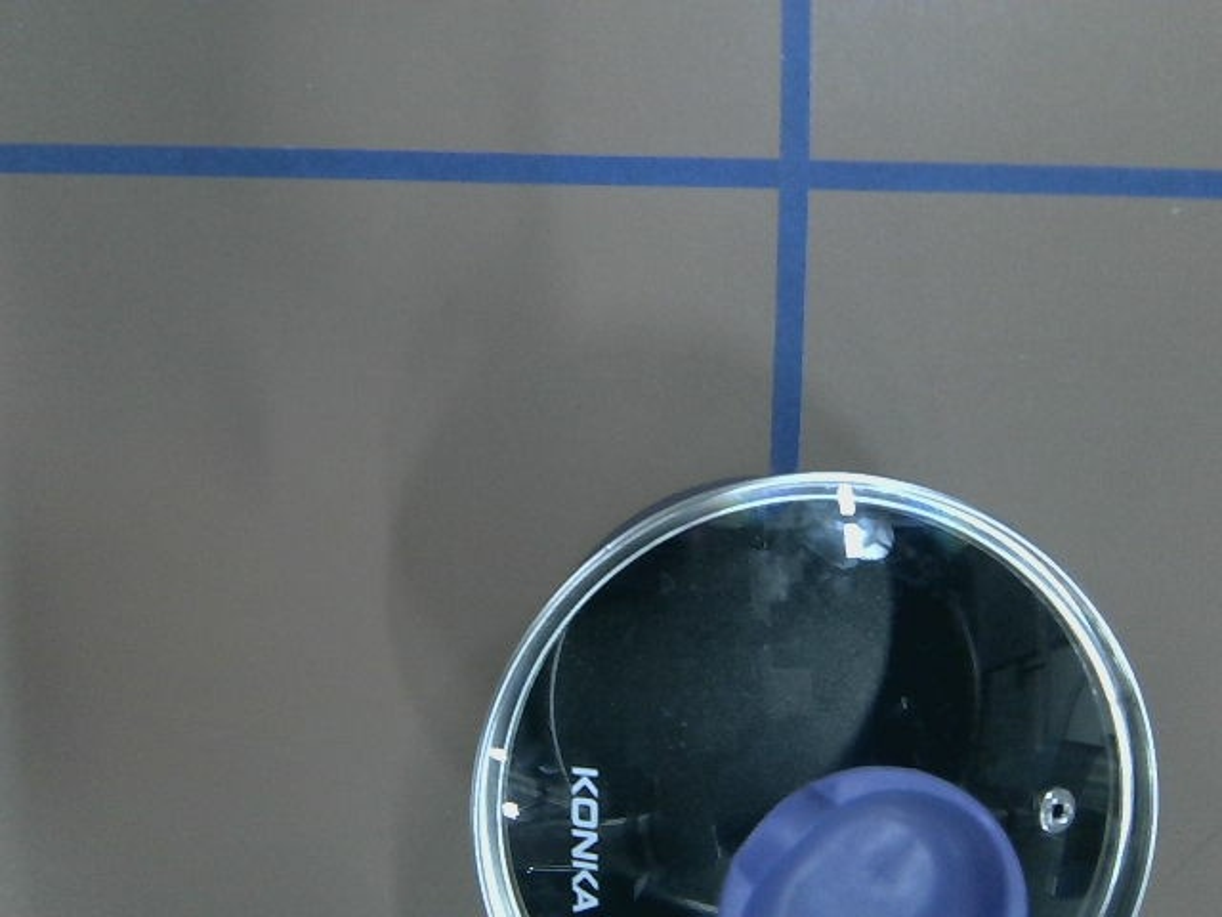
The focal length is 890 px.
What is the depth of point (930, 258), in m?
0.307
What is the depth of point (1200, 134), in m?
0.306
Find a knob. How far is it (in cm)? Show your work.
Position in the image: (879, 853)
Edge pixels: (745, 841), (1011, 841)
Size in pixels = 1011 - 745 = 266 px
Actual size ~ 5.4 cm
Depth = focal length * actual size / size in pixels = 890 * 5.4 / 266 = 18.1 cm
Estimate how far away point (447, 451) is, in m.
0.309
